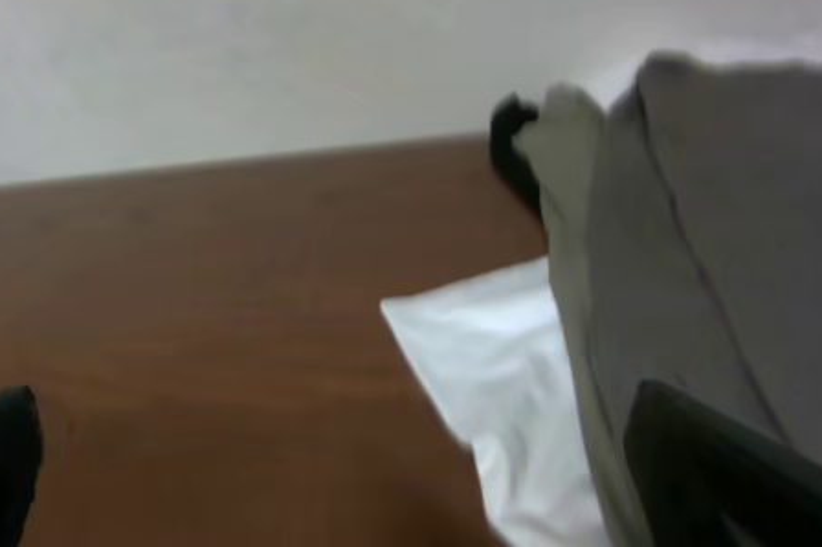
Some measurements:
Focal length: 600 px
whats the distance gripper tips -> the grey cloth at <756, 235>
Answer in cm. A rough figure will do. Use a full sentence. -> The gap between the jaw tips and the grey cloth at <756, 235> is about 35 cm.
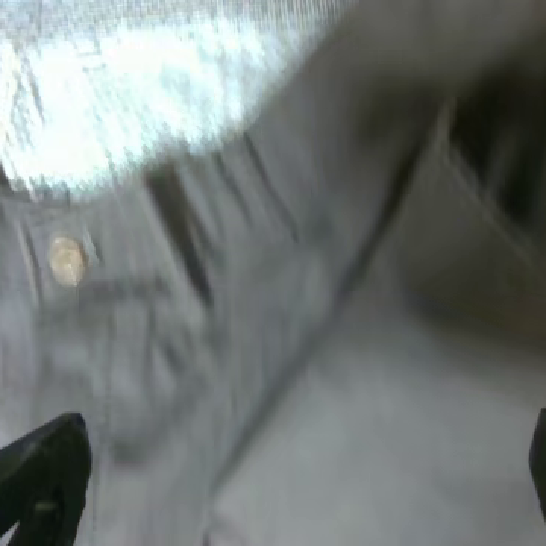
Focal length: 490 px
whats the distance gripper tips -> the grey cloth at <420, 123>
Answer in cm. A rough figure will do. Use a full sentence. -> The gap between the jaw tips and the grey cloth at <420, 123> is about 13 cm.
